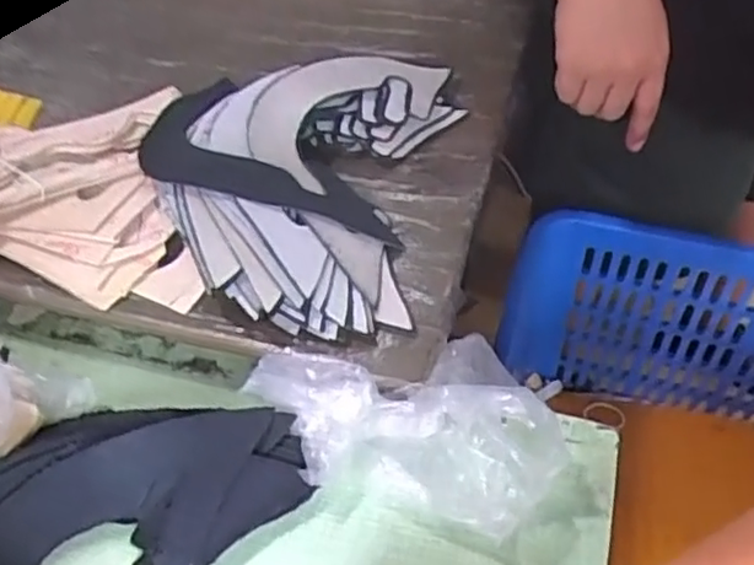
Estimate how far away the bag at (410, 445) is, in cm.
43.8
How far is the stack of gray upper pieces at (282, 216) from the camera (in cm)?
54.4
